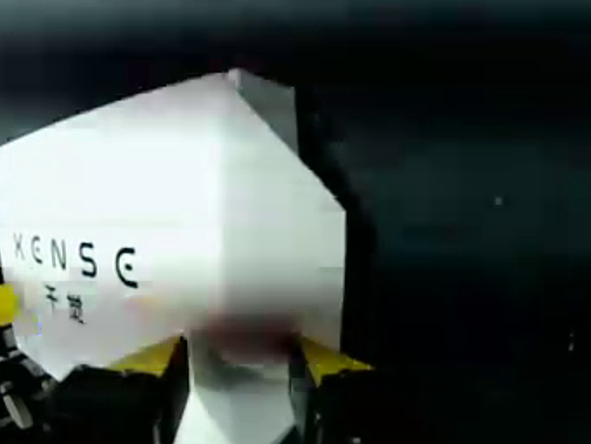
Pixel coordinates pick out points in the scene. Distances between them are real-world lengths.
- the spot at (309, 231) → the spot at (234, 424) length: 7 centimeters
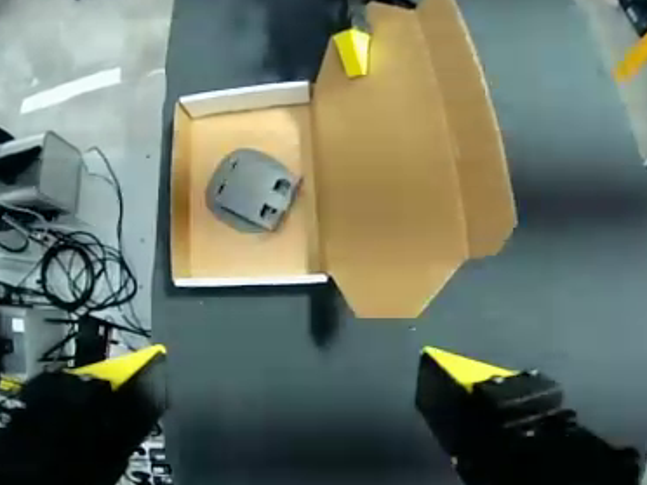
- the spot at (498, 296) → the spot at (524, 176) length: 15 centimeters
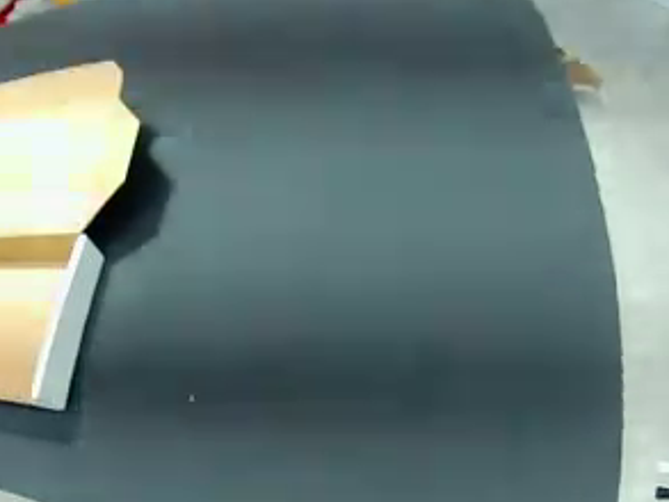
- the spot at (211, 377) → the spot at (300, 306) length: 9 centimeters
